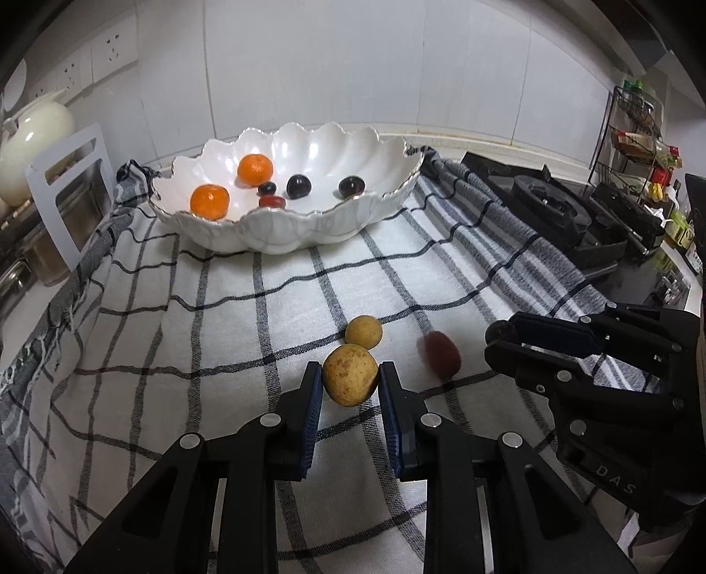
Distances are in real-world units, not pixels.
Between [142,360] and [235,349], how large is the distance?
79 mm

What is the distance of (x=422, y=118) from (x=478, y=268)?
1.105ft

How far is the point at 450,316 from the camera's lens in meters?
0.189

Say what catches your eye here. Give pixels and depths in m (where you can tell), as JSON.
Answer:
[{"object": "checked cloth", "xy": [221, 318], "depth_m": 0.183}, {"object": "dark red oval fruit", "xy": [442, 360], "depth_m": 0.155}, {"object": "gas hob", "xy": [556, 212], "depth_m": 0.225}, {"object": "steel pot", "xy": [40, 239]}, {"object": "white scalloped bowl", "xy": [309, 221], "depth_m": 0.170}, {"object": "tan round fruit", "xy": [350, 381], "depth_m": 0.106}]

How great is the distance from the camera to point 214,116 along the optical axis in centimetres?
30.0

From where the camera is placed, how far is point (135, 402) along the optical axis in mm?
131

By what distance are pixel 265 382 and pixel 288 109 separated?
0.384m

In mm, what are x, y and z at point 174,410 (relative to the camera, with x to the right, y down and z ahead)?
(-109, 69, 133)

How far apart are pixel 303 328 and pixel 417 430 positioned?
119 mm

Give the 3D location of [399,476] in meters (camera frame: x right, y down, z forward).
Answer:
(0.015, 0.052, 0.067)

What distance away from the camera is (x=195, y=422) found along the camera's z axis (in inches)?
5.11

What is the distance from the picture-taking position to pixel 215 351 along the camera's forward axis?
16.4 centimetres

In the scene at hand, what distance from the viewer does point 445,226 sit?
0.848 ft

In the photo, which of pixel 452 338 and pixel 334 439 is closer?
pixel 334 439

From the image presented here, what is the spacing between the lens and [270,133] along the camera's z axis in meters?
0.330

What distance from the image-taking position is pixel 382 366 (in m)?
0.116

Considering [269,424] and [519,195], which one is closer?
[269,424]

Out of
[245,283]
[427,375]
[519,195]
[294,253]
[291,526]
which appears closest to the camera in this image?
[291,526]
